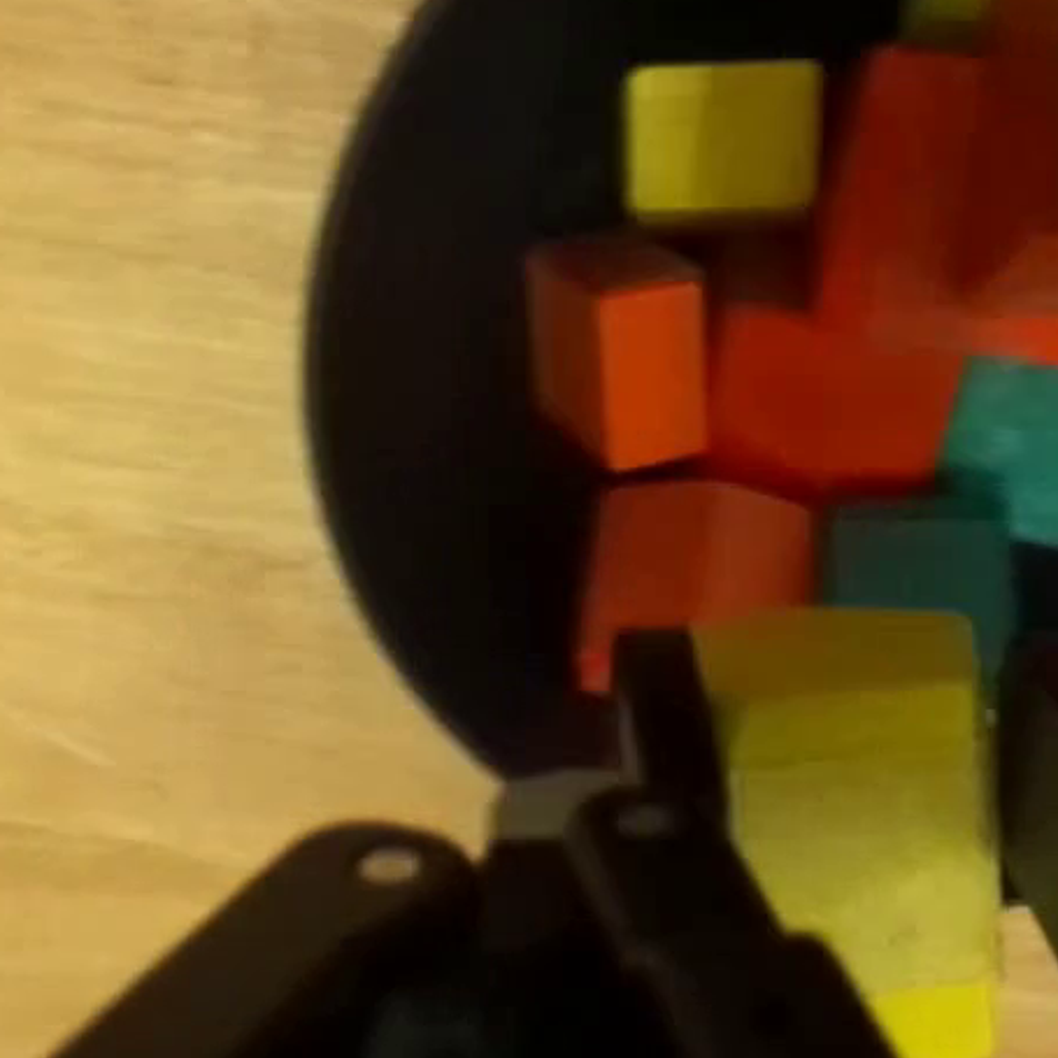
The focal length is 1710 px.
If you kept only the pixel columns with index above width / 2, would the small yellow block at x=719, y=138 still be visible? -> yes
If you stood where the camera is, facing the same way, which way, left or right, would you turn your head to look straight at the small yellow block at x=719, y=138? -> right
